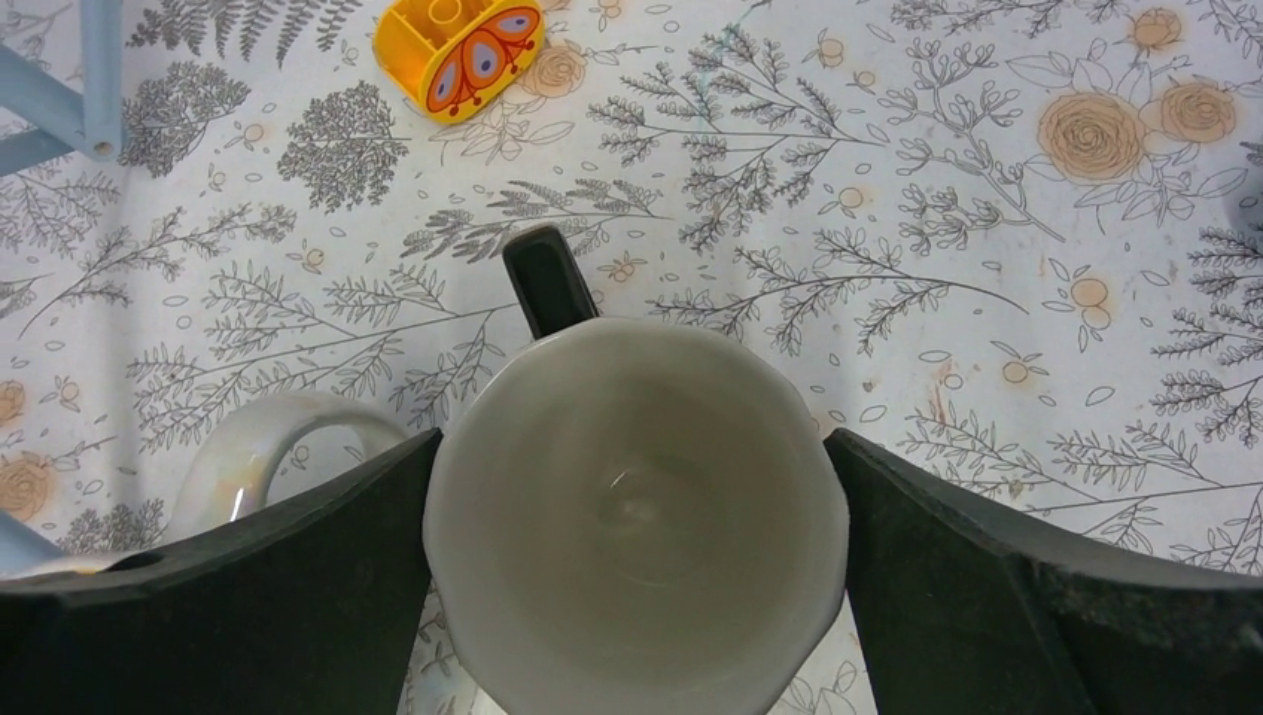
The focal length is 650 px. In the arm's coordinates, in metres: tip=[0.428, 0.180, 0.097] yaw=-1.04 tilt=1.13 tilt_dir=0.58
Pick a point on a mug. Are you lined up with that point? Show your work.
Mug: at (638, 517)
Spot straight below the gripper: (634, 443)
Gap right in the image: about 0.001 m
Gap up in the image: about -0.017 m
Image right, in the arm's axes = (cos(yaw), sin(yaw)) = (cos(-1.04), sin(-1.04)) = (0.506, -0.862)
Image up, in the arm's axes = (-sin(yaw), cos(yaw)) = (0.862, 0.506)
Move = gap right * image right + gap up * image up = 0.001 * (0.506, -0.862) + (-0.017) * (0.862, 0.506) = (-0.014, -0.009) m
Goal = tip + move = (0.428, 0.180) + (-0.014, -0.009) = (0.414, 0.171) m
Length of the move = sqrt((-0.014)^2 + (-0.009)^2) = 0.017 m
Lined up (within 0.02 m)? 0.017 < 0.02, so yes
